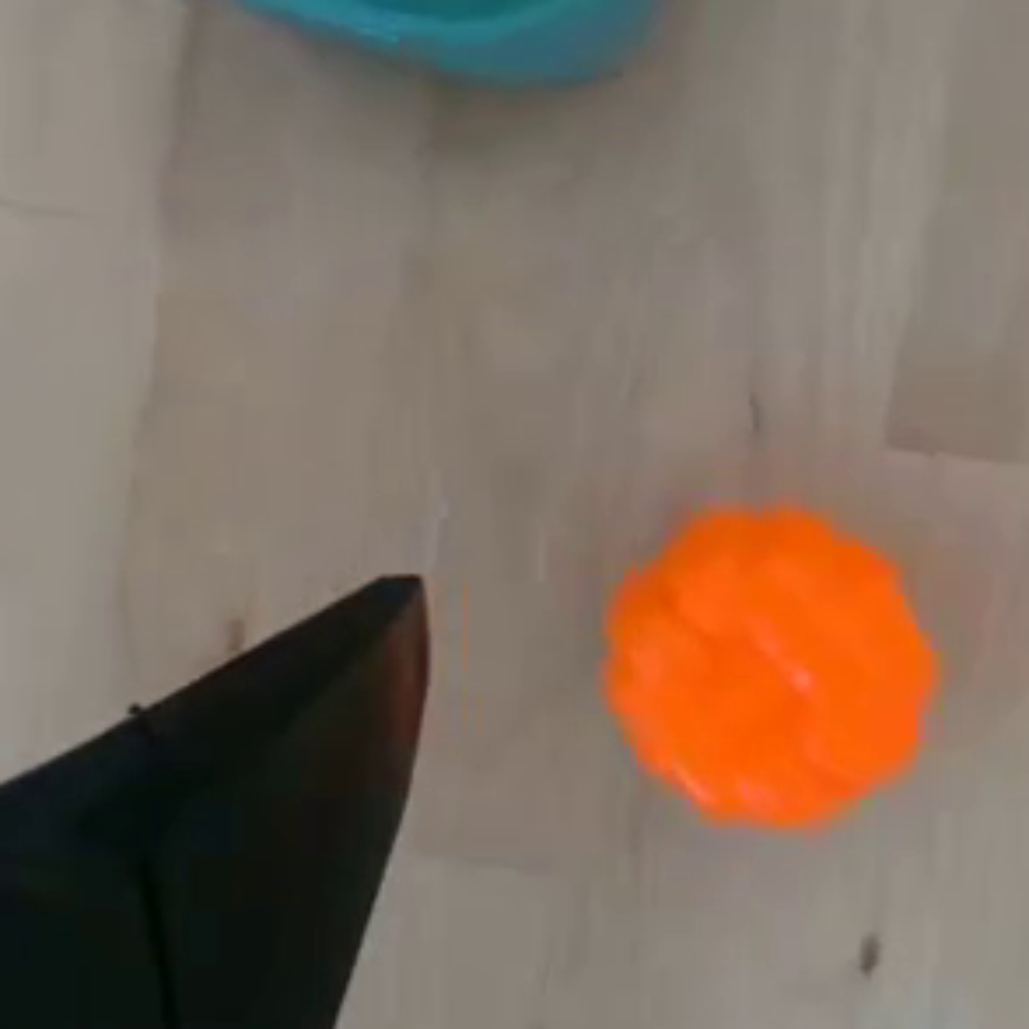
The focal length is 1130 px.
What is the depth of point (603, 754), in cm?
22.4
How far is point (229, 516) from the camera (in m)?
0.231
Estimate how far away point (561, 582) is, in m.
0.225
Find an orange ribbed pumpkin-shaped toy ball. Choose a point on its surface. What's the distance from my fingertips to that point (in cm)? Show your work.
Where the fingertips would meet: pixel (748, 612), depth ~ 10.9 cm
Orange ribbed pumpkin-shaped toy ball: pixel (771, 670), depth ~ 18.9 cm
Forward = object depth - fingertip depth = 18.9 - 10.9 = 8.0 cm
Right of the fingertips ~ 1.2 cm
Down from the fingertips ~ 2.3 cm
Total distance = sqrt(forward**2 + right**2 + down**2) = sqrt(8.0**2 + 1.2**2 + 2.3**2) = 8.4 cm
